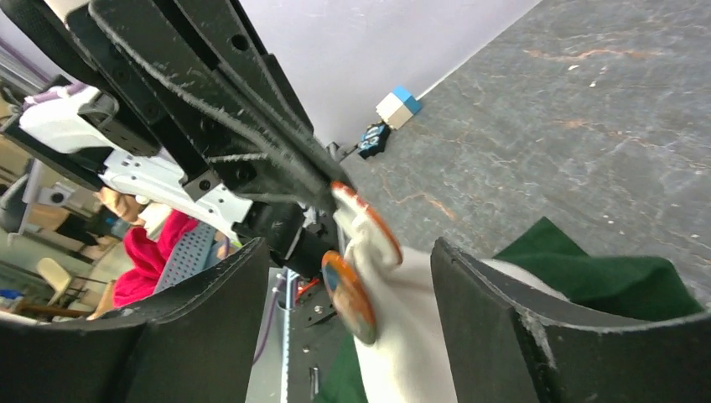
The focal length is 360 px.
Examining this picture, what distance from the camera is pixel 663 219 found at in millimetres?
290

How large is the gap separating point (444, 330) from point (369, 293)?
0.033 metres

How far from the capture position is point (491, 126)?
0.485 meters

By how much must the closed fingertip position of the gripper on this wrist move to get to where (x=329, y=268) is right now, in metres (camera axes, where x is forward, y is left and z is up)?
(0.008, 0.009, -0.012)

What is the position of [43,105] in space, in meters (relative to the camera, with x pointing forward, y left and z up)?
(0.377, 0.326, 0.102)

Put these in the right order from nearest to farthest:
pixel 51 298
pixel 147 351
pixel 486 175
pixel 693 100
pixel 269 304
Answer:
pixel 147 351, pixel 693 100, pixel 486 175, pixel 269 304, pixel 51 298

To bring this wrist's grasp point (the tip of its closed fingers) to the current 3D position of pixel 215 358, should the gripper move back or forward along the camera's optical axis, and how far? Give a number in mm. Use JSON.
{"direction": "back", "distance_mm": 59}

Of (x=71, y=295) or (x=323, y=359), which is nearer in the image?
(x=323, y=359)

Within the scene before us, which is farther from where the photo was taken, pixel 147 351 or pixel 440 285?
pixel 440 285

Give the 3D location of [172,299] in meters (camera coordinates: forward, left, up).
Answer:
(0.084, 0.042, -0.022)

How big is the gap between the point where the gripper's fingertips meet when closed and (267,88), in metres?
0.073

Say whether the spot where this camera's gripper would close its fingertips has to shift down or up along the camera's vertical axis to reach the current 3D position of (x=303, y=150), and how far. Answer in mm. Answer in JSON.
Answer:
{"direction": "up", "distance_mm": 37}

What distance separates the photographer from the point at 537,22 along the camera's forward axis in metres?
0.541

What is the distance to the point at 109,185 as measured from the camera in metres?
0.474

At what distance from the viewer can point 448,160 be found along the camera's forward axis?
0.505 meters

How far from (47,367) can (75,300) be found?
18.244 ft

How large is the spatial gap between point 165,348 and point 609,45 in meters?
0.538

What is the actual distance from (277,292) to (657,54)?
0.584 m

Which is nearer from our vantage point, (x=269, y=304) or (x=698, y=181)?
(x=698, y=181)

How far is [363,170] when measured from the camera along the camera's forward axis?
64.0cm

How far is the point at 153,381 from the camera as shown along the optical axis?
0.064 metres

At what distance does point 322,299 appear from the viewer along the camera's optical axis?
505 mm

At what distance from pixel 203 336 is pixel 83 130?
0.374 metres

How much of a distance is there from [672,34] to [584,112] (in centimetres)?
11.2

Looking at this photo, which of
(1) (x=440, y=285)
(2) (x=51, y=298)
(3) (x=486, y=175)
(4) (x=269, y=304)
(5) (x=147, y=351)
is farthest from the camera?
(2) (x=51, y=298)

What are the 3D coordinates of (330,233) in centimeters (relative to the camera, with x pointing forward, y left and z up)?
(57.4, 3.6, -4.9)

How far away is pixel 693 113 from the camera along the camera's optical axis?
0.320 meters
